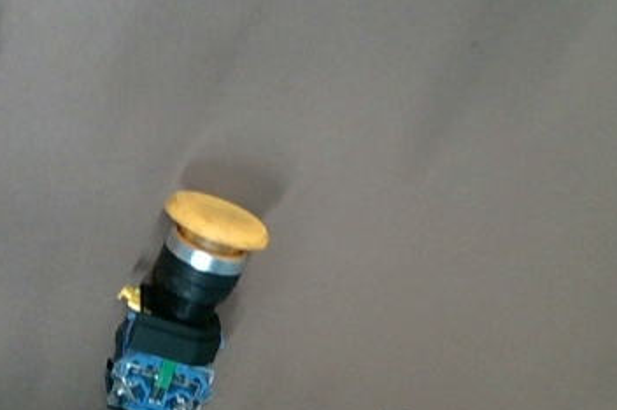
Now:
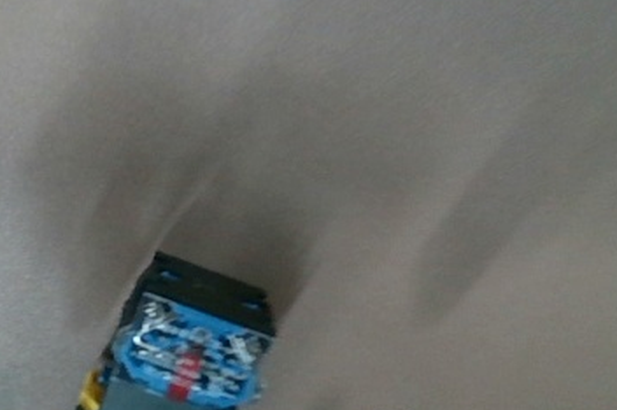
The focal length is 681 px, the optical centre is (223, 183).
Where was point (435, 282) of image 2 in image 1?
[106, 31]
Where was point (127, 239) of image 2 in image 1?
out of view
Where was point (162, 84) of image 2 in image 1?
out of view
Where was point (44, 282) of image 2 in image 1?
out of view
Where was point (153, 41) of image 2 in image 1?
out of view
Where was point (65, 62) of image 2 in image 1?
out of view
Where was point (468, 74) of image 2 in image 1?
out of view
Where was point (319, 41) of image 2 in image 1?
out of view
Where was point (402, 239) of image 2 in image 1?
out of view
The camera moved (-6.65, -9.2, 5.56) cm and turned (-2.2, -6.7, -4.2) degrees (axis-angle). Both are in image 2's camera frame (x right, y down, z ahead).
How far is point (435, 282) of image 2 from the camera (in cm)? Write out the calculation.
In image 1: (106, 31)
Lens distortion: small
Without the rotation = (106, 31) rotated by (2.2, 6.7, 4.2) degrees = (198, 0)
Parallax in y = 0 - 282 = -282 px
Pixels from centre = 0 - 183 = -183 px
Depth = (focal length · move down - pixels from centre · move ahead) / parallax = (681 · (-9.2) - (-183) · 5.56) / (-282) = (-6265.2 - (-1017.48)) / (-282) = -5247.72 / (-282) = 18.6 cm
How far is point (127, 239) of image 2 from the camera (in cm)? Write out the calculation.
In image 1: out of view, so can't triangulate
Depth by eye ≈ 18.1 cm
